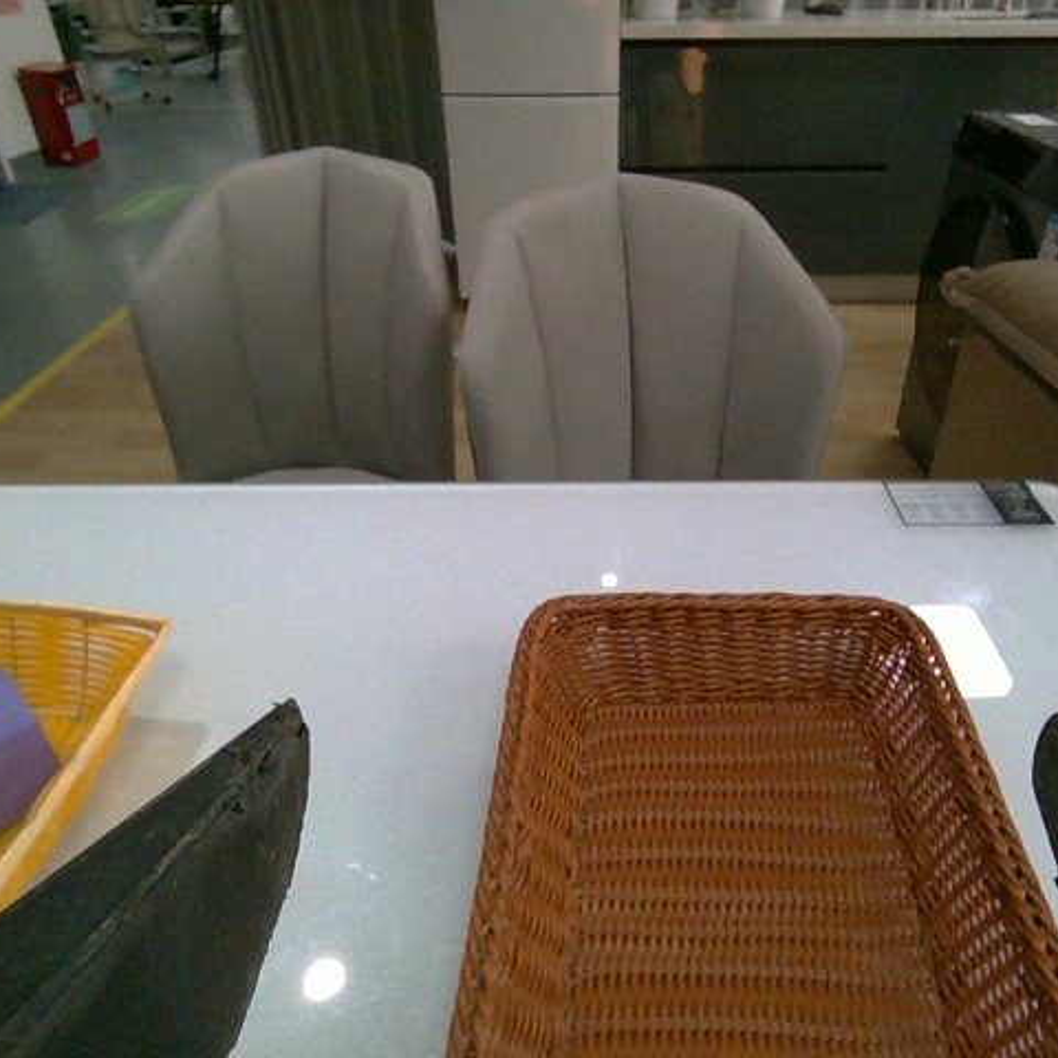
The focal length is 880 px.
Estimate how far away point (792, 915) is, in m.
0.438
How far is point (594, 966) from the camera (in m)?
0.415
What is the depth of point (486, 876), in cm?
38.6
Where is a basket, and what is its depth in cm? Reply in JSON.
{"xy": [754, 849], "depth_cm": 46.9}
